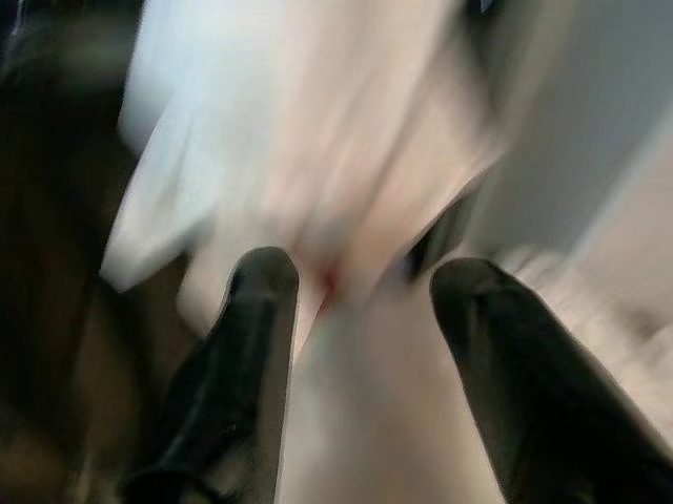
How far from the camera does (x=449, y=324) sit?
0.091m

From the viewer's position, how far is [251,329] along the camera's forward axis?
2.59 inches

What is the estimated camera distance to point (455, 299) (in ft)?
0.267

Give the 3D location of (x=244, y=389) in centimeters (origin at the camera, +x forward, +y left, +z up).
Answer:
(5.9, 1.3, -2.0)

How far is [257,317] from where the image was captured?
6.7cm

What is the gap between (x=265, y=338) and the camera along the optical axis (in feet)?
0.214

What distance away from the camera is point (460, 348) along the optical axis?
90 millimetres

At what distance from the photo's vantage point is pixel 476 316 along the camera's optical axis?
7.8 cm

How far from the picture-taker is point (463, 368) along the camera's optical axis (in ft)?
0.293

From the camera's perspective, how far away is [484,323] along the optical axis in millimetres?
75
